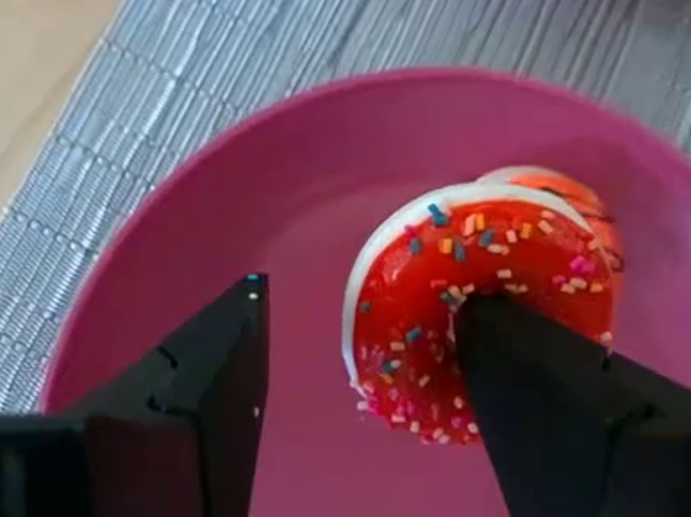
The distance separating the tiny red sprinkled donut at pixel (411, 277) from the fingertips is 16 mm.
